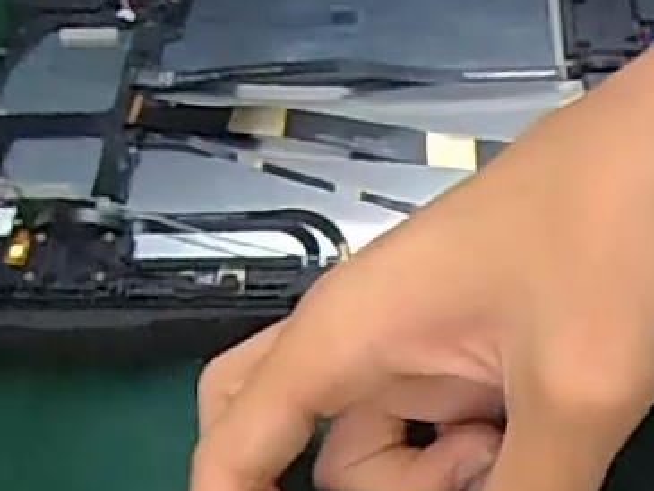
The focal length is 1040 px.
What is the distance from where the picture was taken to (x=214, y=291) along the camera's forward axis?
298mm

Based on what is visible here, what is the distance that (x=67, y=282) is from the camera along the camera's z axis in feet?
1.01

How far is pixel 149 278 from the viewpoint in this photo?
0.30m

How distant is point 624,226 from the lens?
0.670 ft

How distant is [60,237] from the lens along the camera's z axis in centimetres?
31.6

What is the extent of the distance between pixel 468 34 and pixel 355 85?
0.141 ft

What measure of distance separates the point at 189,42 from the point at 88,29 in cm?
3.7

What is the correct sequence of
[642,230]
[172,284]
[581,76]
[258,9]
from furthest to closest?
[258,9] > [581,76] > [172,284] > [642,230]

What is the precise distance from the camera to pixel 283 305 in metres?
0.30

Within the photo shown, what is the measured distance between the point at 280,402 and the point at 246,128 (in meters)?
0.13

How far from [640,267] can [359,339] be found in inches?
2.42

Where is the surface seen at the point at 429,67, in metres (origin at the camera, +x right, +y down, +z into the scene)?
(0.034, -0.059, 0.347)

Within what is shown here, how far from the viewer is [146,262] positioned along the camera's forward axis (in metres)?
0.31

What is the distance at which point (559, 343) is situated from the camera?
20.2 centimetres

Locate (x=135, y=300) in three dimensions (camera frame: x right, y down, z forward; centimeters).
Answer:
(-5.6, 1.6, 30.3)

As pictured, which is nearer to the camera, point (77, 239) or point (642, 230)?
point (642, 230)

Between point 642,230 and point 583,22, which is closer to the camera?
point 642,230

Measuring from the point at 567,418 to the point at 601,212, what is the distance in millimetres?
41

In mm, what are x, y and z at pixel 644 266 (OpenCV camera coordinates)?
(62, 4, 202)

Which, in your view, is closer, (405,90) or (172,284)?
(172,284)

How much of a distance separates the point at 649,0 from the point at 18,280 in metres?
0.22

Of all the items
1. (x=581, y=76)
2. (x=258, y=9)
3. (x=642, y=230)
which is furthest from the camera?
(x=258, y=9)

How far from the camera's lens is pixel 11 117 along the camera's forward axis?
0.35 meters
